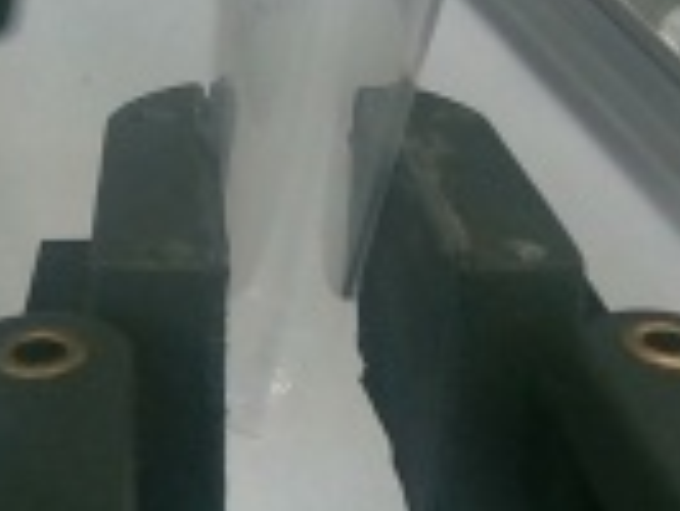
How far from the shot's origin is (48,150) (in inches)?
9.26

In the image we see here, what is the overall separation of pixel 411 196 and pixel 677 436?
0.028 m

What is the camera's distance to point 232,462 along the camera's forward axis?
20.1 cm

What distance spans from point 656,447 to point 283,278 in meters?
0.035

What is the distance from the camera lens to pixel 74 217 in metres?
0.226

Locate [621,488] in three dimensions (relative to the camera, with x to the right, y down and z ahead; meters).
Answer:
(0.016, 0.014, 0.068)

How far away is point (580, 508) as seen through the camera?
7.7cm

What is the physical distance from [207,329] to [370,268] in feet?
0.070

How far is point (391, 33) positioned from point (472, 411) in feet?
0.091

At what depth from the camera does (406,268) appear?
8.8cm

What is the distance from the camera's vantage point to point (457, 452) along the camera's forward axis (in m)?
0.083

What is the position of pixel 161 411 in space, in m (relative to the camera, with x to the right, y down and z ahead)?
(-0.013, 0.011, 0.079)

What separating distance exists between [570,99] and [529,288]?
17.2 cm

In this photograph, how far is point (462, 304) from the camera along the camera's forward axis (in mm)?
78

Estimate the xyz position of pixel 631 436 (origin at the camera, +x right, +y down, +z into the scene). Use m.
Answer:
(0.017, 0.011, 0.069)

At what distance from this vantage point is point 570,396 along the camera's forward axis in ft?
0.250

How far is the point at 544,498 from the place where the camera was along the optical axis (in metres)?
0.082

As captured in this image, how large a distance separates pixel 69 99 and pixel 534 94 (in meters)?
0.102
